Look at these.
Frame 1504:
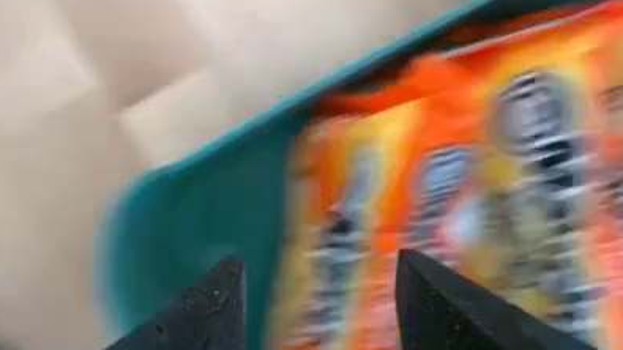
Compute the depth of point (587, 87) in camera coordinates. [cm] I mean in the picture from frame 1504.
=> Roughly 14.4 cm.
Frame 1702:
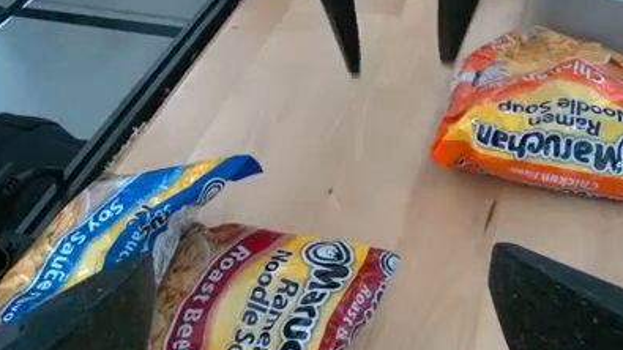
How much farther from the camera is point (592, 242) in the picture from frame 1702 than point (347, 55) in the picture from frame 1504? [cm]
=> 3.7 cm.
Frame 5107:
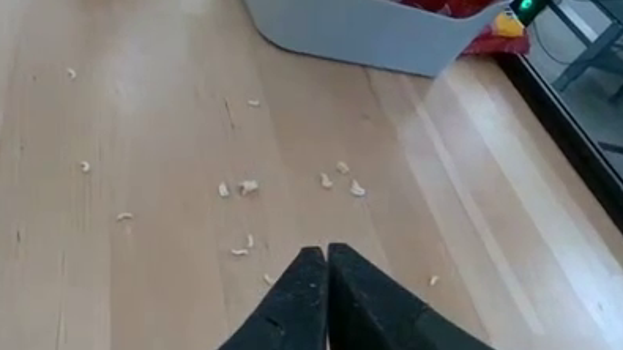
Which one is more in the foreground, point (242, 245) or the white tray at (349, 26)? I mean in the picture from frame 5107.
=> Point (242, 245).
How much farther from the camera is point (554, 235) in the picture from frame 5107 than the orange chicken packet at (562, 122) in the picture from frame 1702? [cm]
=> 8.2 cm.
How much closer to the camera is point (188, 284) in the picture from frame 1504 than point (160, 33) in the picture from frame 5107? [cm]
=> 9.1 cm.
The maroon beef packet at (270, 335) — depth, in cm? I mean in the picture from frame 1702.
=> Roughly 20.0 cm.
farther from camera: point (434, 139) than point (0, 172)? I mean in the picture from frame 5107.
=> Yes.
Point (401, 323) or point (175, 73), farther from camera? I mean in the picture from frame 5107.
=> Point (175, 73).
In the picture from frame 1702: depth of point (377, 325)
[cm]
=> Roughly 24.7 cm.
